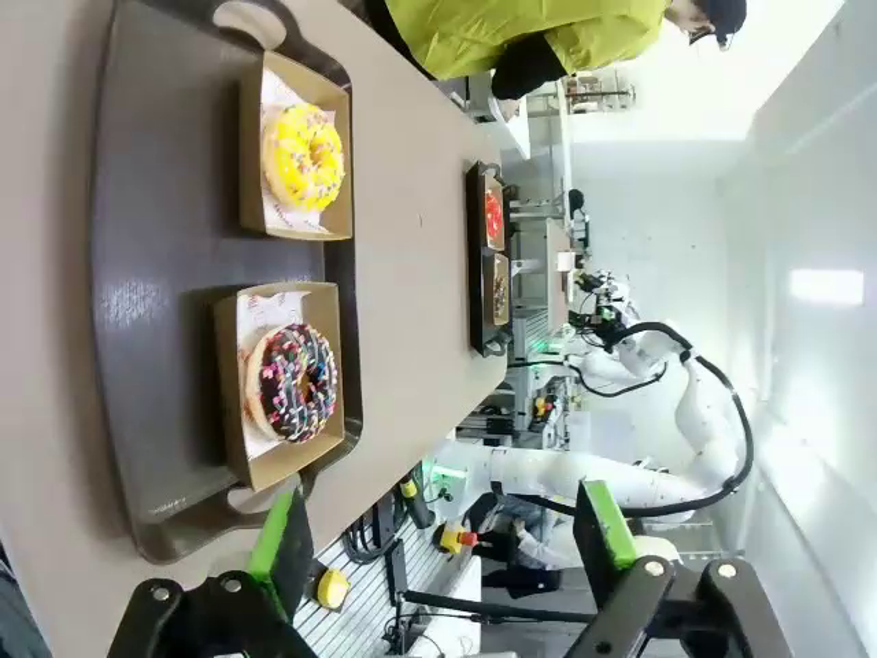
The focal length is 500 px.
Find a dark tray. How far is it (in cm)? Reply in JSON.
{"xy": [171, 250], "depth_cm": 29.2}
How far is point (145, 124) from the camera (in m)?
0.260
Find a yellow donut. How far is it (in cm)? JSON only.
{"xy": [303, 156], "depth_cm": 36.1}
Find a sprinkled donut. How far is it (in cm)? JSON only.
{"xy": [291, 366], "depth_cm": 36.0}
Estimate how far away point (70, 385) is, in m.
0.221
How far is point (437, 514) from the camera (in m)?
1.170
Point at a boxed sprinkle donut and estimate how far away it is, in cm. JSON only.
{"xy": [278, 335], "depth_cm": 35.6}
